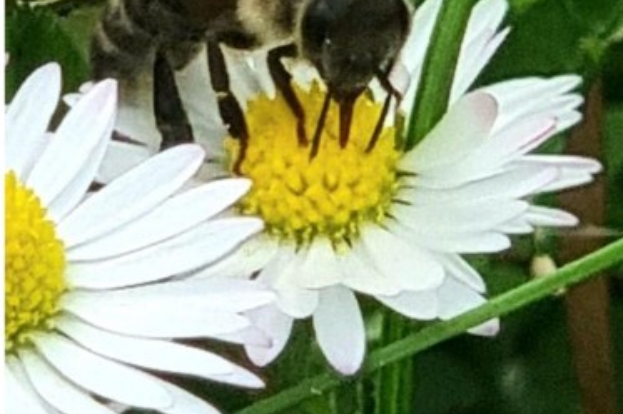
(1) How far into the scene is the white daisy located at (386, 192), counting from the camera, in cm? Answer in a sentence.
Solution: The white daisy located at (386, 192) sits 11.3 centimeters from the camera.
